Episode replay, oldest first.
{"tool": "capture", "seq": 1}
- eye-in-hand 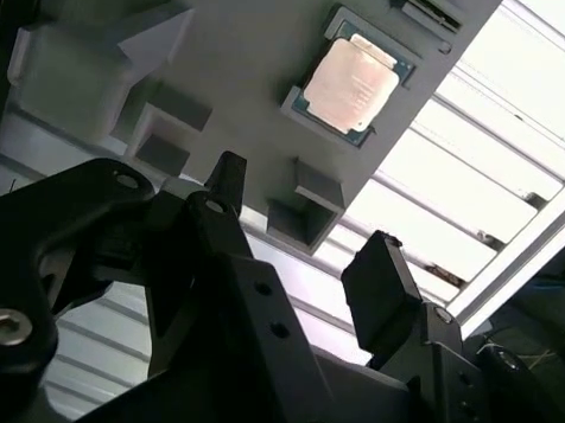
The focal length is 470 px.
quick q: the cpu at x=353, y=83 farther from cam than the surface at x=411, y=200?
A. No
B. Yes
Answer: A
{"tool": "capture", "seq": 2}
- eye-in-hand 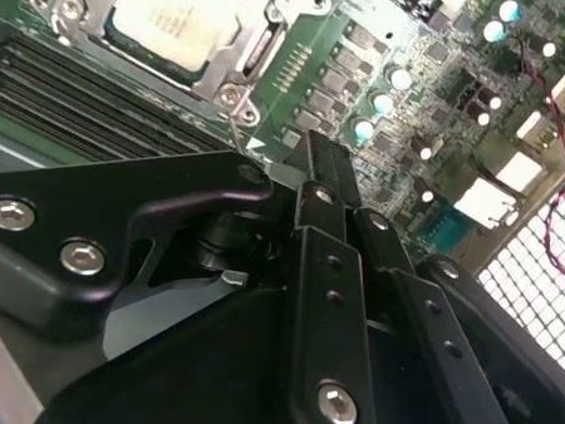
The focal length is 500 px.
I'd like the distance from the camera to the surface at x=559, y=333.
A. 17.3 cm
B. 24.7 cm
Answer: A
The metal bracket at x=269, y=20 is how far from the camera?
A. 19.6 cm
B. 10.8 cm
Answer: A
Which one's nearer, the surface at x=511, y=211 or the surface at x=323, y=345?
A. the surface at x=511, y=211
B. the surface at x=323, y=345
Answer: B
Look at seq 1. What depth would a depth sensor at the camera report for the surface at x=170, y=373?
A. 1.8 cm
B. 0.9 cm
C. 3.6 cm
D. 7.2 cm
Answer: D
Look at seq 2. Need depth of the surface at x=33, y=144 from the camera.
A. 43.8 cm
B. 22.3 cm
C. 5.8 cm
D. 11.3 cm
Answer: B
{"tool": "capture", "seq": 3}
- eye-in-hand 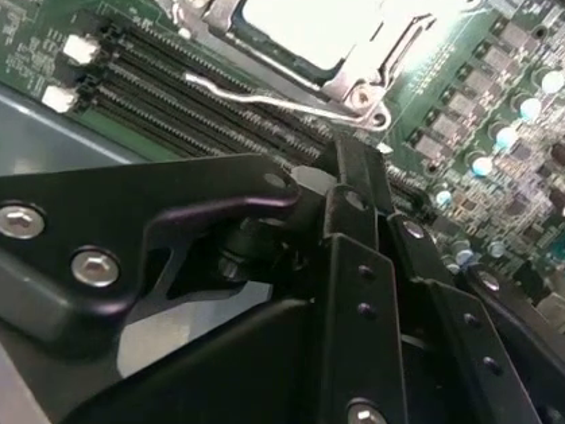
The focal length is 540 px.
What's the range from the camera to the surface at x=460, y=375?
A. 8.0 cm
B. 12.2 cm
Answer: A
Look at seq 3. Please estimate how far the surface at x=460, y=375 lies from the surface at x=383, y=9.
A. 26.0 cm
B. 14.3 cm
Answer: B
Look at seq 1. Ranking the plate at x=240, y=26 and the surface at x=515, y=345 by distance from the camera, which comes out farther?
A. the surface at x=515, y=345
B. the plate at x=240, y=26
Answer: A
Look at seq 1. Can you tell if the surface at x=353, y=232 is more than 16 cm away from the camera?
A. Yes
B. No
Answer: A
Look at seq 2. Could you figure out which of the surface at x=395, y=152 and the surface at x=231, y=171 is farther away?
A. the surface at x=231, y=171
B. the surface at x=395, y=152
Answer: B
